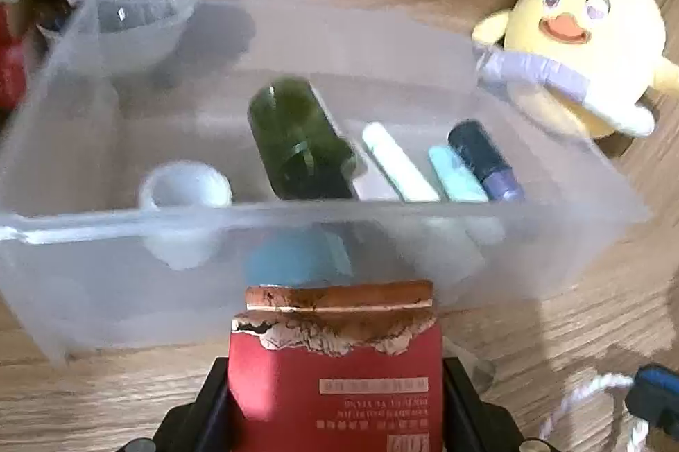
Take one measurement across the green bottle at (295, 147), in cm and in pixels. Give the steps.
Physical size ≈ 3.4 cm
Edges: (263, 164), (333, 129)
Apparent size = sqrt((333 - 263)^2 + (164 - 129)^2) = 78 px
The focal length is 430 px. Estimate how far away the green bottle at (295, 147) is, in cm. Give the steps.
Distance = focal length * physical size / apparent size = 430 * 3.4 / 78 = 18.7 cm
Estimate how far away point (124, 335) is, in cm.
13.6
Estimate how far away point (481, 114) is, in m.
0.28
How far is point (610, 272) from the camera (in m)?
0.26
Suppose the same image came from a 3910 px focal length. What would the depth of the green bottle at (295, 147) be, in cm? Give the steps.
Distance = focal length * physical size / apparent size = 3910 * 3.4 / 78 = 170.4 cm
